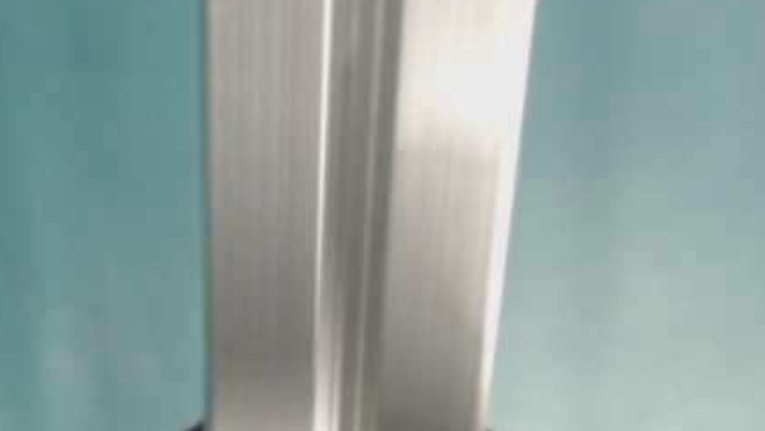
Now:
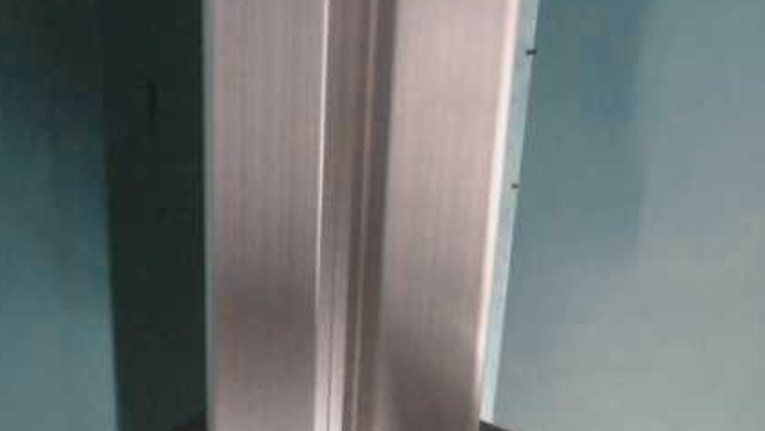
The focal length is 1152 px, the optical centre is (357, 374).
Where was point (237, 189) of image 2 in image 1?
moved
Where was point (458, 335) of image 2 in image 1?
moved
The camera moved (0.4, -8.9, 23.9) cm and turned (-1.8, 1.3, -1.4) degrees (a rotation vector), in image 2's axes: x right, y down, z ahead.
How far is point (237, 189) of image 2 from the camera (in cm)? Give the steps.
In image 1: it moved, so can't triangulate
Depth ≈ 10.8 cm
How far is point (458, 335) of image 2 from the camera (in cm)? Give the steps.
In image 1: it moved, so can't triangulate
Depth ≈ 11.4 cm
